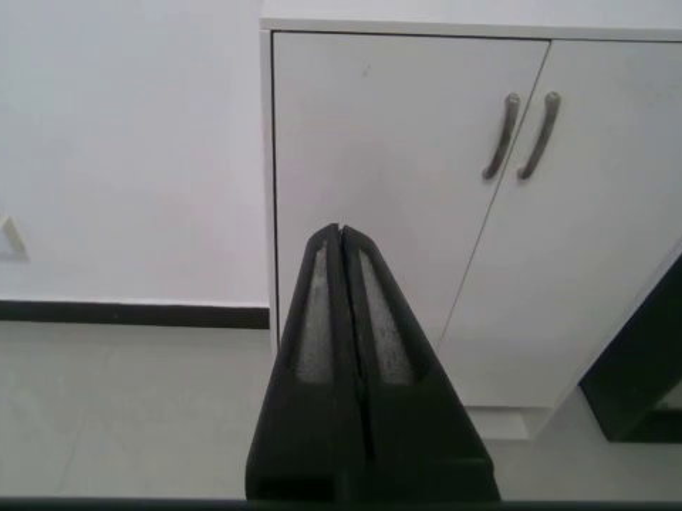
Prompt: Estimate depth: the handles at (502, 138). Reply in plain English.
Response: 445 mm or so.

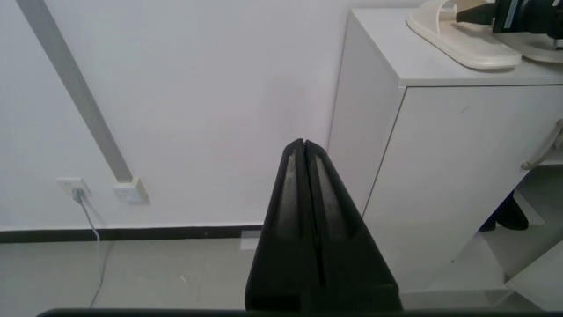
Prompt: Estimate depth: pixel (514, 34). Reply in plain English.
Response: 356 mm or so.

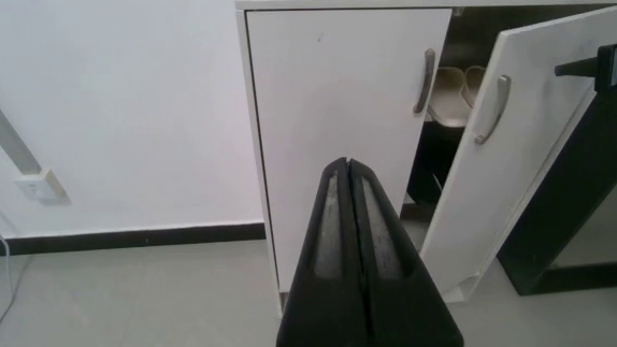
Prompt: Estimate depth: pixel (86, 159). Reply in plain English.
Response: 813 mm or so.

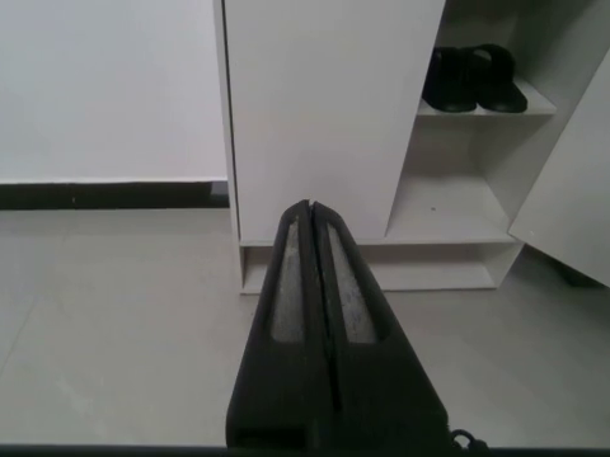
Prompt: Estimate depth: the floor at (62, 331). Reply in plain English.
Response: 674 mm or so.

